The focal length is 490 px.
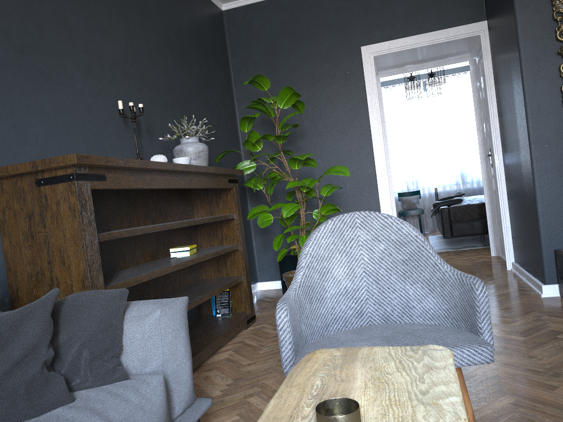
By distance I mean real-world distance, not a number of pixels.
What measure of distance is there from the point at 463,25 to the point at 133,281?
12.6ft

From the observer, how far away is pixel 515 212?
415 cm

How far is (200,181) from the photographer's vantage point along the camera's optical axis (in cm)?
306

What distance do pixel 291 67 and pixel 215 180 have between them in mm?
2135

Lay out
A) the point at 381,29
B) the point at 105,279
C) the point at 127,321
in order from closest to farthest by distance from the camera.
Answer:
the point at 127,321
the point at 105,279
the point at 381,29

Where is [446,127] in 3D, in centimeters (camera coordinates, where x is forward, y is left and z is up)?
(884, -300, 165)

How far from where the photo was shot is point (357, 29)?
4.73 metres

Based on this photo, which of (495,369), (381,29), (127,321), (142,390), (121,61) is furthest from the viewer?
(381,29)

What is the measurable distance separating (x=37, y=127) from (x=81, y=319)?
1290 millimetres

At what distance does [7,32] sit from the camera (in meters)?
2.24

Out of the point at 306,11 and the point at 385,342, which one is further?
the point at 306,11

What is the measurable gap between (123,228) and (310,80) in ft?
9.07

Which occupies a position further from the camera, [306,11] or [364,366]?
[306,11]

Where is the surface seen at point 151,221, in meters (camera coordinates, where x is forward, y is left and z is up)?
(3.17, 0.85, -0.02)

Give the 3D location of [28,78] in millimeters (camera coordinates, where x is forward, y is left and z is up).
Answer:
(2336, 1213, 674)

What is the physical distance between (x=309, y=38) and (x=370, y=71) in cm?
71

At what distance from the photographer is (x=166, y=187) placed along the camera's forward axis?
2642mm

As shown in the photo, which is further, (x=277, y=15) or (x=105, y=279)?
(x=277, y=15)

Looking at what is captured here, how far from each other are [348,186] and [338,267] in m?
3.19

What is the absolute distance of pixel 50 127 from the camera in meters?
2.44

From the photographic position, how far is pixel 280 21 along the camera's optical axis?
492cm

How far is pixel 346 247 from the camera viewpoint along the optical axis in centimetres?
175

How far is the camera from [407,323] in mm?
1681
